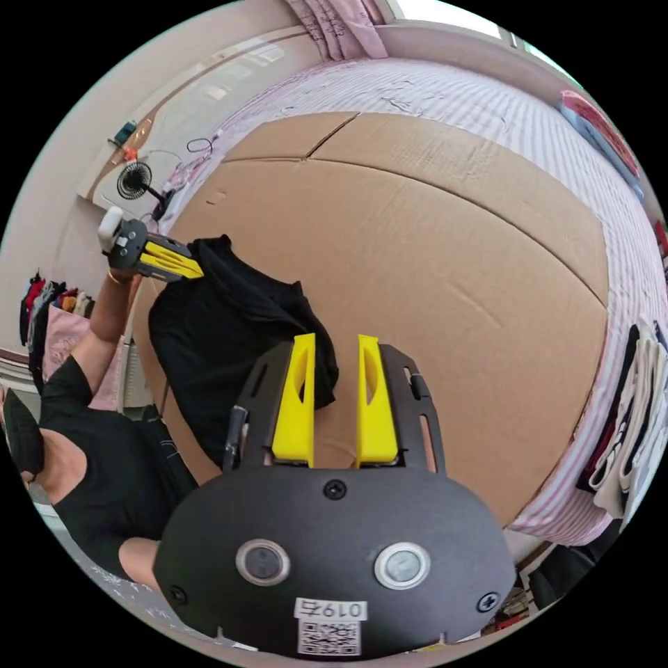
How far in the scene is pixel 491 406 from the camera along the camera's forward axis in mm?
211

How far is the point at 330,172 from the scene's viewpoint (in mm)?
354

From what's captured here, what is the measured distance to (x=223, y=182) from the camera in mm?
513

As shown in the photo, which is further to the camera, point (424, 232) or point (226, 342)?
point (226, 342)

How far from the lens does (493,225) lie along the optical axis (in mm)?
238

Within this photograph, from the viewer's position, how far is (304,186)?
0.368m

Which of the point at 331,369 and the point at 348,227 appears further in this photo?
the point at 348,227

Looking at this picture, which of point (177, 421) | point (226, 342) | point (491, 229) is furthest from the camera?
point (177, 421)

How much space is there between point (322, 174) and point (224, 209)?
12.74 inches

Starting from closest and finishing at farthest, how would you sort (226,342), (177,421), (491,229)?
(491,229)
(226,342)
(177,421)

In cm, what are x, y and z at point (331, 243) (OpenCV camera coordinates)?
(-0.8, -16.4, 32.1)

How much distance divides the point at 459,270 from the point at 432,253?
0.162 feet

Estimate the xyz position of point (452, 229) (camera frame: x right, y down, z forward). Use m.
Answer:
(0.192, -0.177, 0.261)

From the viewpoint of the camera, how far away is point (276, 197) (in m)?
0.388

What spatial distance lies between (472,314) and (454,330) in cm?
3.8

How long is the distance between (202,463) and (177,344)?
308 mm

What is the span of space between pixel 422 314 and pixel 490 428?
0.194 meters

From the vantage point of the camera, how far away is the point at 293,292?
31.8 cm

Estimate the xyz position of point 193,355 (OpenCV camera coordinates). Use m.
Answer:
(-0.321, 0.040, 0.368)

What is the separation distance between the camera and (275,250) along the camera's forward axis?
35.8 centimetres

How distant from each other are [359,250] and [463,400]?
0.277m

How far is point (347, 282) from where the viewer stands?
302 mm

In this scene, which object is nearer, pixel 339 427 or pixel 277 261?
pixel 339 427
